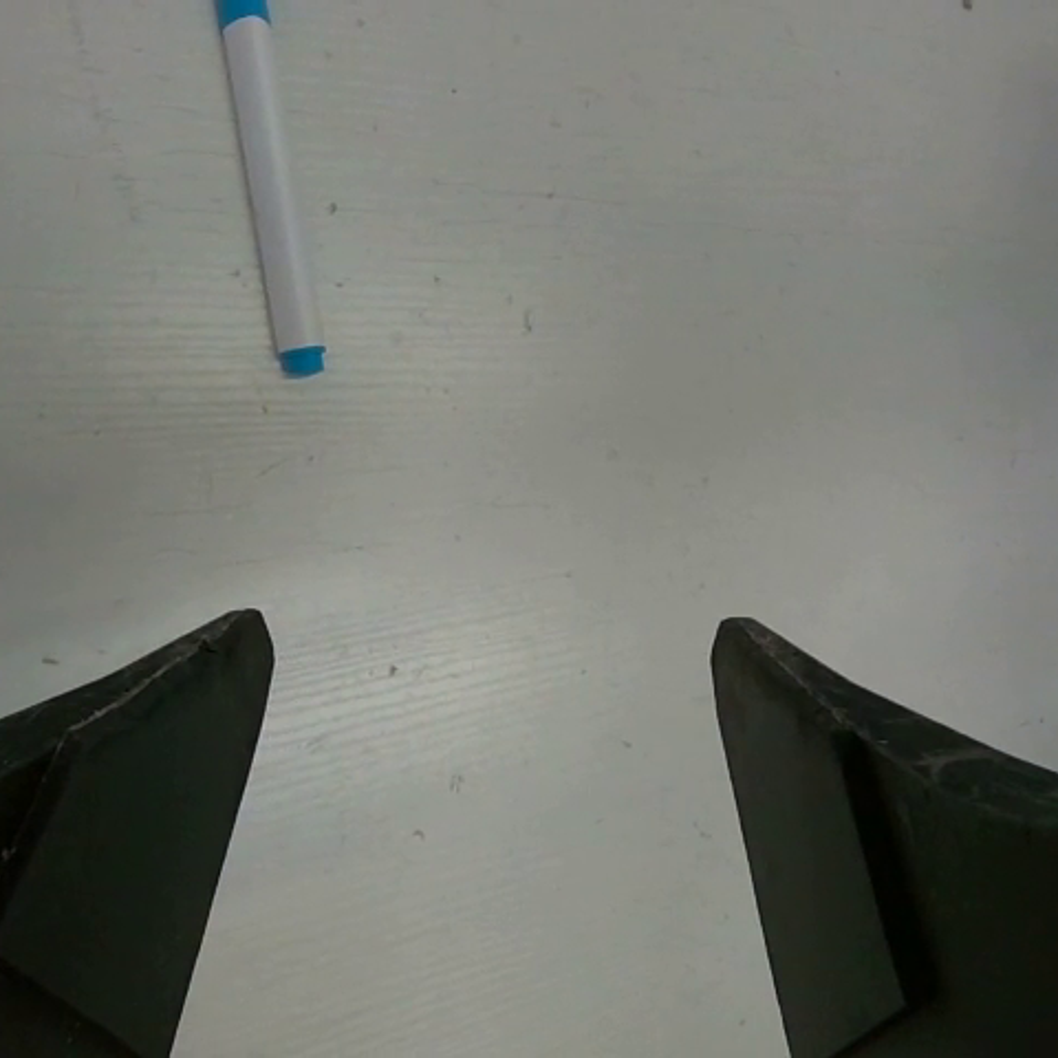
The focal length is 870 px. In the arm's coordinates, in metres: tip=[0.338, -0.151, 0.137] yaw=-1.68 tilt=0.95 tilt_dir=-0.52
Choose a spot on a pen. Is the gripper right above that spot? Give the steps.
Pen: at (294, 274)
Going straight down, the gripper lands at: (307, 580)
Offset right in the image ≈ -0.006 m
Offset up in the image ≈ 0.086 m
Image right, in the arm's axes = (cos(yaw), sin(yaw)) = (cos(-1.68), sin(-1.68)) = (-0.109, -0.994)
Image up, in the arm's axes = (-sin(yaw), cos(yaw)) = (0.994, -0.109)
Move = offset right × image right + offset up × image up = -0.006 × (-0.109, -0.994) + 0.086 × (0.994, -0.109) = (0.086, -0.003) m
Target = tip + move = (0.338, -0.151) + (0.086, -0.003) = (0.424, -0.154) m
Length of the move = √(0.086² + (-0.003)²) = 0.086 m
Lined up (within 0.02 m)? 0.086 ≥ 0.02, so no
